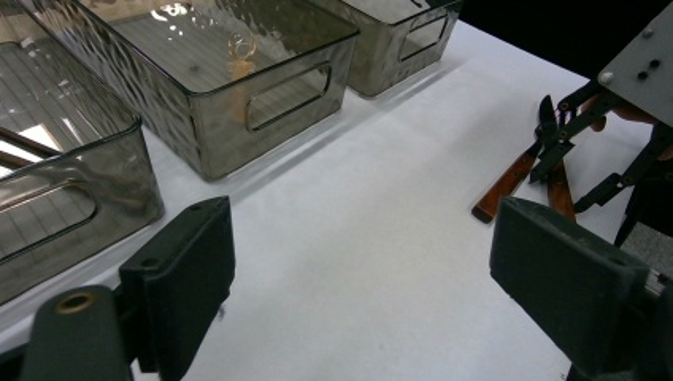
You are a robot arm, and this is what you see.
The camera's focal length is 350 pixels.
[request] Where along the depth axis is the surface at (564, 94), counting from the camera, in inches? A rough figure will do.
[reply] 16 in
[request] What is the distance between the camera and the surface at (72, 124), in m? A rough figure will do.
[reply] 0.26 m
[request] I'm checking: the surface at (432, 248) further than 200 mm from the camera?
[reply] yes
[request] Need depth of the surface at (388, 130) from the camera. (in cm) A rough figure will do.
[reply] 32 cm
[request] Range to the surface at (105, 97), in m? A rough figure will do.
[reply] 0.19 m
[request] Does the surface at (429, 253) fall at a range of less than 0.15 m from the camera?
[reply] no
